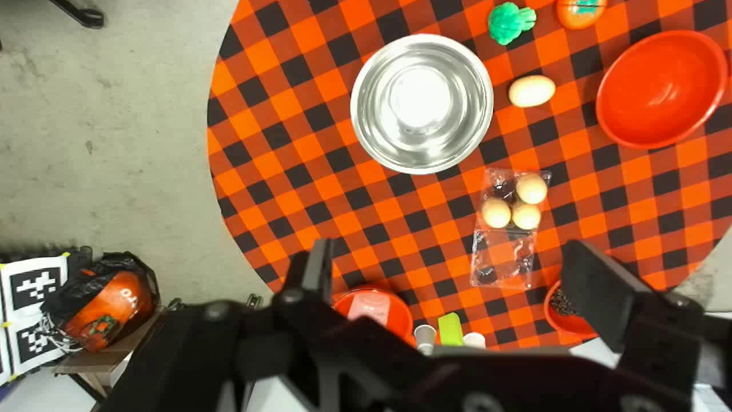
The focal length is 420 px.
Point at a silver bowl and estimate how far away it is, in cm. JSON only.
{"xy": [421, 111], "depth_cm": 65.1}
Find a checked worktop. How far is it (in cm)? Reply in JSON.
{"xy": [298, 171], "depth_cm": 74.1}
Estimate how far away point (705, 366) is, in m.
0.114
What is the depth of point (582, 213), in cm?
74.0
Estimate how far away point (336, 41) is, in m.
0.631
